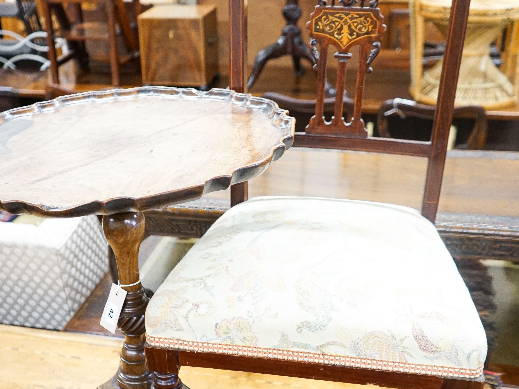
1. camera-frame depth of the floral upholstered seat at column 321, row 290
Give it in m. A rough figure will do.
I'd estimate 1.42 metres.
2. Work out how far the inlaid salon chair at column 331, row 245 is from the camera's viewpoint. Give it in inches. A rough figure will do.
It's 59 inches away.
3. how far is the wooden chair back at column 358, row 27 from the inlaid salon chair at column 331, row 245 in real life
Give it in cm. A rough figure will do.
41 centimetres
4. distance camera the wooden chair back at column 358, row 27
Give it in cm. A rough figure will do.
Around 168 centimetres.
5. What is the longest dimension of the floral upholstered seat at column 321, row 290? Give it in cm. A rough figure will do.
44 centimetres.
